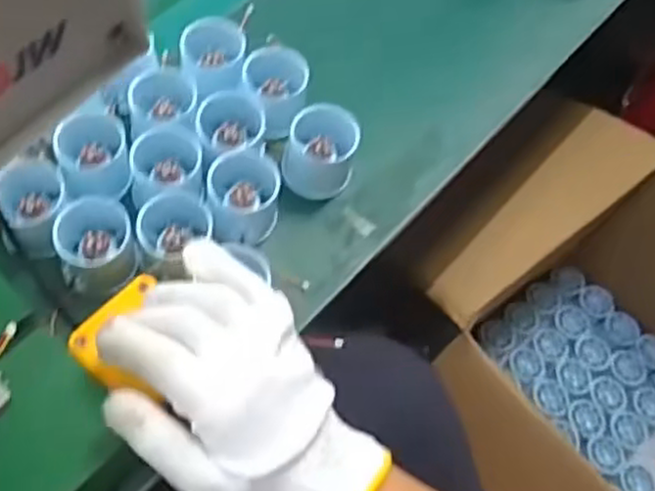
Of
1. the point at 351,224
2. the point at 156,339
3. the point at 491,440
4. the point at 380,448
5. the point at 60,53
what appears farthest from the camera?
the point at 491,440

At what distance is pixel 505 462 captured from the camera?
0.754 metres

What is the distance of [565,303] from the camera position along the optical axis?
1.301 meters

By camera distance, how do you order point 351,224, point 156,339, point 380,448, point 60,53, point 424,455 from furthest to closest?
point 351,224 → point 424,455 → point 380,448 → point 156,339 → point 60,53

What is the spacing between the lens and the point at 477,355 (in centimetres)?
79.7

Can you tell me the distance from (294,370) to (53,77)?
24.7cm

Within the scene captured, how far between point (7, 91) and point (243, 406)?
0.768ft

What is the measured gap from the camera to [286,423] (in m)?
0.390

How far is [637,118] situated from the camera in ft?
4.931

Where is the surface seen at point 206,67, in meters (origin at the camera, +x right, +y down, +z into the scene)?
(-0.100, -0.145, 0.574)

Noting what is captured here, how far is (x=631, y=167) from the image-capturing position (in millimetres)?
1031

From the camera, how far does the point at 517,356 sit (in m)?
1.232

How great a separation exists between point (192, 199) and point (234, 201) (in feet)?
0.115

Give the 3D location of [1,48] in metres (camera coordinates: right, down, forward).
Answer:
(-0.087, -0.052, 0.180)

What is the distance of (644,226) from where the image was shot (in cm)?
115.8

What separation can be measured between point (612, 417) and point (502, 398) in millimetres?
529

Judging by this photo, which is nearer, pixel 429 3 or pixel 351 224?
pixel 351 224

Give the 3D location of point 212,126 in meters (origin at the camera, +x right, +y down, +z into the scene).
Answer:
(-0.089, -0.092, 0.547)

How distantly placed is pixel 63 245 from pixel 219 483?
19.7cm

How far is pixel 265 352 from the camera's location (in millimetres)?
395

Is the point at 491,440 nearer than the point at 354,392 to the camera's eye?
No

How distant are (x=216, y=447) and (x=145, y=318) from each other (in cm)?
7.8

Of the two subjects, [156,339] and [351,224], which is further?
[351,224]
